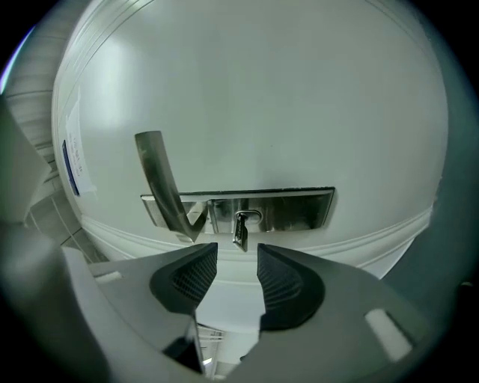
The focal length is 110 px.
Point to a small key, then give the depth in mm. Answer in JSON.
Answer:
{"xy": [240, 230], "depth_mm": 148}

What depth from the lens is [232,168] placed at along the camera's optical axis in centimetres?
14.8

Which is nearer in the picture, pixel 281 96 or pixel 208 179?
pixel 281 96

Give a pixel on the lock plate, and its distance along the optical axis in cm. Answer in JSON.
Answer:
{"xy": [292, 210], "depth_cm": 15.5}

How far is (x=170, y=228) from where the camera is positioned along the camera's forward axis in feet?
0.362

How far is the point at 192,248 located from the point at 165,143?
0.147 meters

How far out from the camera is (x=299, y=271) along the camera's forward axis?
50 millimetres

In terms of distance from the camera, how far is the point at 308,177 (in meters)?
0.143

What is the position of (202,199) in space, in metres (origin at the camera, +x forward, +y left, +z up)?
(0.159, 0.053, -0.014)

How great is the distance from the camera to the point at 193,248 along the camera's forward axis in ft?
0.258

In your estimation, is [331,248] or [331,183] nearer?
[331,183]

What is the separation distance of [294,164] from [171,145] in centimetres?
17.2

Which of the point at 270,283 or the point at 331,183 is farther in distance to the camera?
the point at 331,183

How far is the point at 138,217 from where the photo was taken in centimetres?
21.1

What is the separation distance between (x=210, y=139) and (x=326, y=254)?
31.7 cm

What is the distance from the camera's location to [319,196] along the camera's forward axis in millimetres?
143

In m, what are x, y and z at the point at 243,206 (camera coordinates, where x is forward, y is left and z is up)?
(0.156, -0.006, -0.023)

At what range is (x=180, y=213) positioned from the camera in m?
0.118

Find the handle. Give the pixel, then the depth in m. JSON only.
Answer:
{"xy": [162, 184], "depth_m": 0.096}

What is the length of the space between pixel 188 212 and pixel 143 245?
0.242 m
